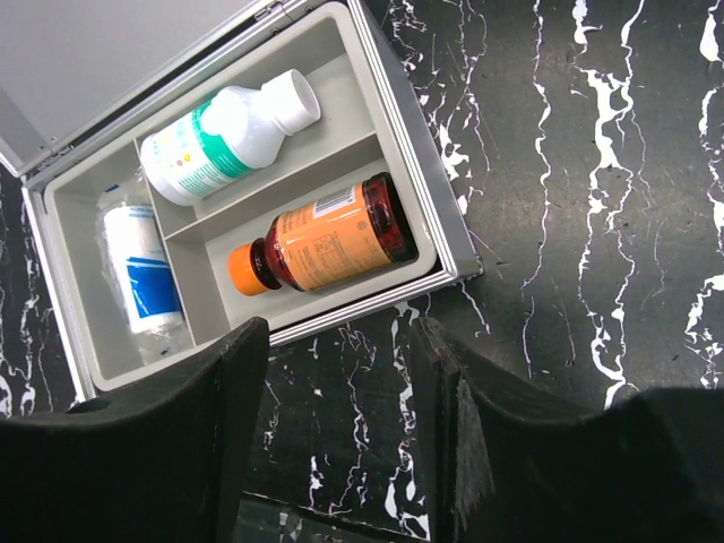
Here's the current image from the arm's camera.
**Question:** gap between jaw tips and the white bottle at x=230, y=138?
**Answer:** 13.4 cm

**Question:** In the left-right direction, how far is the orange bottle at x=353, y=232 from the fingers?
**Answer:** right: 0.5 cm

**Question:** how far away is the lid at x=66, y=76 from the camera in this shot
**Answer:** 28.2 cm

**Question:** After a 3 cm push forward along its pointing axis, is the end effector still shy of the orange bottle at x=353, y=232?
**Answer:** yes

